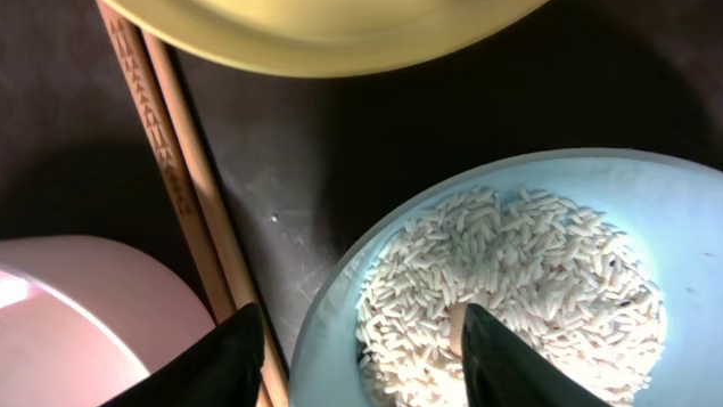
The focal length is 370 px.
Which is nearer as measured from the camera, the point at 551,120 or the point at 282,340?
the point at 551,120

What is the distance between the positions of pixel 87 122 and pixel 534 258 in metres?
0.155

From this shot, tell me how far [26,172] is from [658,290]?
0.702 feet

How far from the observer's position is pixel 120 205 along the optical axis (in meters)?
0.131

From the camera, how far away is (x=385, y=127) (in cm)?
11.8

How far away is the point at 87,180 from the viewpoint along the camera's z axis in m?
0.130

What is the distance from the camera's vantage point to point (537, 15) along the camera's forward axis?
107mm

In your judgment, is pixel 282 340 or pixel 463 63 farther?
pixel 282 340

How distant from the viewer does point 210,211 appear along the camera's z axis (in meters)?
0.127

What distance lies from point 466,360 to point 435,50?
0.080 meters

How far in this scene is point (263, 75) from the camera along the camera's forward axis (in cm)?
11.8

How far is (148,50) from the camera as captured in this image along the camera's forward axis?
0.116 metres

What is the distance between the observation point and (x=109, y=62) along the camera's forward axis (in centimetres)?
12.0

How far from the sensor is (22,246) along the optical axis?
0.100m

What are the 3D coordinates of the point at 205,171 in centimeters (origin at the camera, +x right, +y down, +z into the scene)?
(-5.3, -1.1, 12.4)

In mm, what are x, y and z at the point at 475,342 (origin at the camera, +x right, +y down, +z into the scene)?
(26, 32, 85)

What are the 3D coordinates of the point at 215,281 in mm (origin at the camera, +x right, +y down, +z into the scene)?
(-52, 28, 131)

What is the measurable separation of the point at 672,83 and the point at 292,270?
0.132 metres
